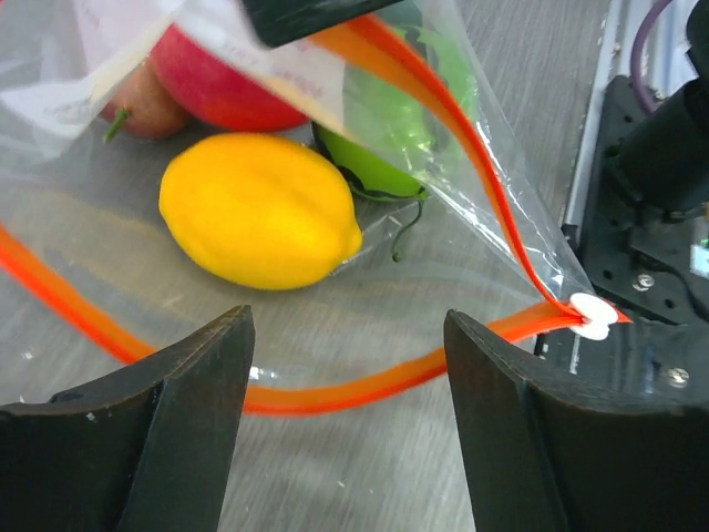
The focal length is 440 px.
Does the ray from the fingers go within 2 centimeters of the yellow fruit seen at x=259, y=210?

no

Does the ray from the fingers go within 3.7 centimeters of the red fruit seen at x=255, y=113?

no

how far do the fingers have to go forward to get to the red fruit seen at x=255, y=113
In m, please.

0.084 meters more.

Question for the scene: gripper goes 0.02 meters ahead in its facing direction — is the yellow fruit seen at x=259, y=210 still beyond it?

yes

